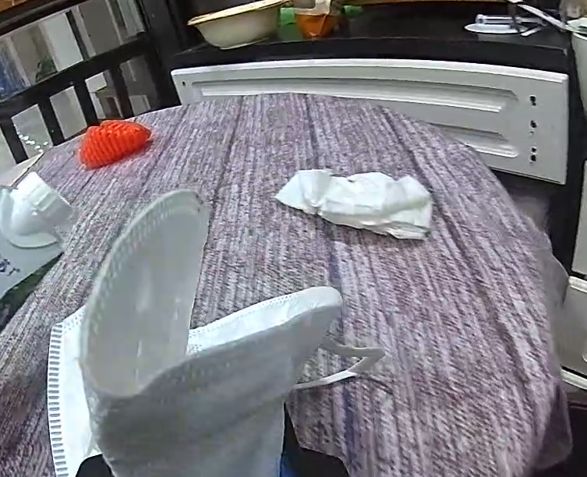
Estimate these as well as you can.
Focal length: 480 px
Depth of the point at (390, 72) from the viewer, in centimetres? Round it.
About 65 cm
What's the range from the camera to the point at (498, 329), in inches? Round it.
About 8 in
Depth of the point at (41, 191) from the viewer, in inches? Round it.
About 7 in
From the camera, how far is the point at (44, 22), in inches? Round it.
About 50 in
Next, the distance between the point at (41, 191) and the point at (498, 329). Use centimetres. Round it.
About 21 cm
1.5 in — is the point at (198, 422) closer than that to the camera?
Nope
